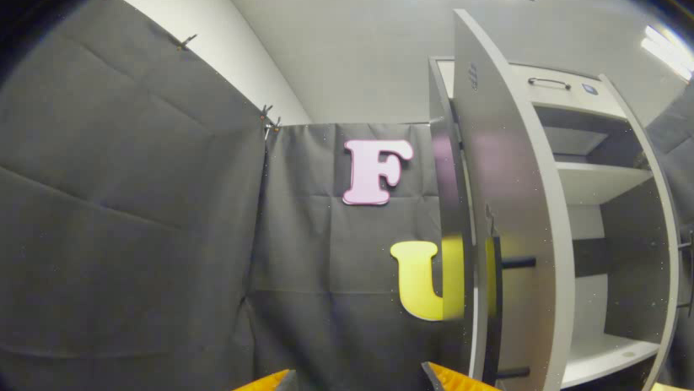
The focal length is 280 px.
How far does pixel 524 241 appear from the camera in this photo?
20.8 cm

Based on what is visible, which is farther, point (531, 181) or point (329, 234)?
point (329, 234)

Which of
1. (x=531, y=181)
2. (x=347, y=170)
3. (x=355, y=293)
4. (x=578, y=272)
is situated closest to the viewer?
(x=531, y=181)

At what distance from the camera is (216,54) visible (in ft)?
4.415

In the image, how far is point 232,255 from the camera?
85.6 cm

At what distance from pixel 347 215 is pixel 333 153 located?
0.332 metres

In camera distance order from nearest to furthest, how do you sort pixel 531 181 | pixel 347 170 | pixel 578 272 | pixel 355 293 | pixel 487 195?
pixel 531 181 < pixel 487 195 < pixel 578 272 < pixel 355 293 < pixel 347 170

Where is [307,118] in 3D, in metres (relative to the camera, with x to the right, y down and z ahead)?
(-0.447, -1.006, 2.956)

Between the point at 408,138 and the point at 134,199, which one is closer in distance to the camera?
the point at 134,199

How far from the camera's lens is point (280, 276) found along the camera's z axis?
91.2 centimetres

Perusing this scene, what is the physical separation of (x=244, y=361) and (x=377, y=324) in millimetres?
503

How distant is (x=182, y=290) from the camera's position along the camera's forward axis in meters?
0.614

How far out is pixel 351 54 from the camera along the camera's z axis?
204.2 centimetres

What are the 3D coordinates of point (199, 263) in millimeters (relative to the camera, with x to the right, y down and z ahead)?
(-449, 218, 704)

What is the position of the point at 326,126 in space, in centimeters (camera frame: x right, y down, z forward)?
(-9.5, -37.4, 123.8)

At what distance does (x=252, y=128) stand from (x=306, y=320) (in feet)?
3.089

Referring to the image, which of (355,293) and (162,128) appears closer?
(162,128)

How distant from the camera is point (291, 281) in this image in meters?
0.901

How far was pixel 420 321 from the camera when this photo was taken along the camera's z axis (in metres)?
0.796

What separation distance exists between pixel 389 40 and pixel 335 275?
6.678ft

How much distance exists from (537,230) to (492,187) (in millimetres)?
151

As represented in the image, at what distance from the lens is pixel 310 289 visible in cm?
88.6

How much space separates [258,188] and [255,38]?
5.665ft
